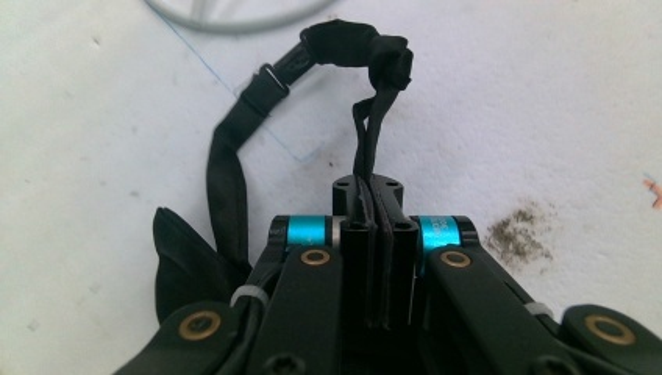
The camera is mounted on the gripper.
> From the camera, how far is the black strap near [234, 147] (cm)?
Approximately 14.8cm.
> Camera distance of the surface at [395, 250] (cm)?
Somewhere near 8.0cm.
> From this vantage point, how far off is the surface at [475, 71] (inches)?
I'd say 5.9in.
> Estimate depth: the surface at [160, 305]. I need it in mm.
I'd say 120mm.
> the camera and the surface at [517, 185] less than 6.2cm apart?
No
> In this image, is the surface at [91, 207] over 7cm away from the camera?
Yes
